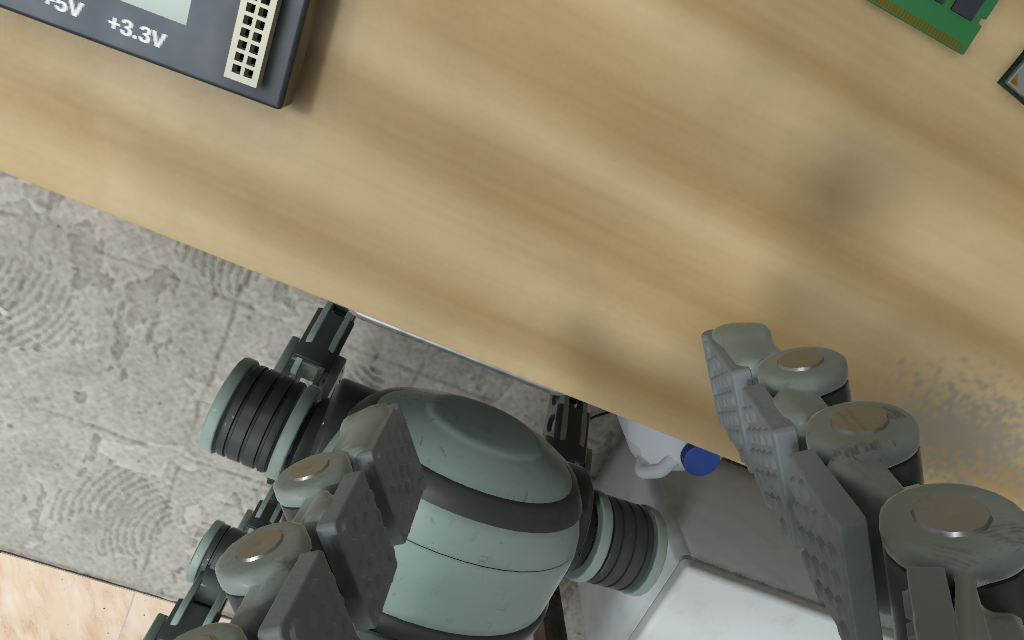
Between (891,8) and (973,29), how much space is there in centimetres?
3.5

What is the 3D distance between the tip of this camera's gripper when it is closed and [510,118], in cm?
17.7

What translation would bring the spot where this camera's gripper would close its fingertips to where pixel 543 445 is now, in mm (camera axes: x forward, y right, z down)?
(520, 19, 90)

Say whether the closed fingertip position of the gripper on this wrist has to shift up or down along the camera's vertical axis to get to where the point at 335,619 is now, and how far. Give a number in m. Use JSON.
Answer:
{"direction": "down", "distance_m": 0.021}

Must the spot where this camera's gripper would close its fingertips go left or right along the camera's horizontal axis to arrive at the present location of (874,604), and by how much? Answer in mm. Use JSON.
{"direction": "right", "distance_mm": 36}

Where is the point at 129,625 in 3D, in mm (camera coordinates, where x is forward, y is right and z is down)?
(1347, -712, 569)

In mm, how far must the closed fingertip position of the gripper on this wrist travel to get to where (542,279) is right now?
173

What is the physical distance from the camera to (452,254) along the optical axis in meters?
0.308

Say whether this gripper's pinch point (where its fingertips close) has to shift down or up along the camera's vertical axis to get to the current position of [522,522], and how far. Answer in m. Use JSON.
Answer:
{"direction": "down", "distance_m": 0.139}

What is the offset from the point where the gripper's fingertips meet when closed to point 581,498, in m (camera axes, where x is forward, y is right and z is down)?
(0.533, 0.056, 0.142)

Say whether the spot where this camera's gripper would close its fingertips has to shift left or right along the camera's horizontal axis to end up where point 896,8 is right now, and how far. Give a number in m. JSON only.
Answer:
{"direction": "right", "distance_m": 0.138}

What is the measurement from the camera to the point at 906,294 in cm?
32.6

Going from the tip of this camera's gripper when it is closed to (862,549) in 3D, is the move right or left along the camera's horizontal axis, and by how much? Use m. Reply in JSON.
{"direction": "right", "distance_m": 0.033}

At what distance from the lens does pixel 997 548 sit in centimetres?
7.6

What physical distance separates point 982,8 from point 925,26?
22 millimetres

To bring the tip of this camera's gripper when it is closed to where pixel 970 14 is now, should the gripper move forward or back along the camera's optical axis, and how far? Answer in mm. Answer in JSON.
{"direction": "forward", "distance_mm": 132}

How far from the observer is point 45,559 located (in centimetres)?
128.8

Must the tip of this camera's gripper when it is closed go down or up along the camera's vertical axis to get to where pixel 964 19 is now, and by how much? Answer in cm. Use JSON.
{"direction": "up", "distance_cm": 14.2}

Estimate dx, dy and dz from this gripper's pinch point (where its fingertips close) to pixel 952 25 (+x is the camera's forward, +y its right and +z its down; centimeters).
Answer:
(13.4, 16.2, -14.0)
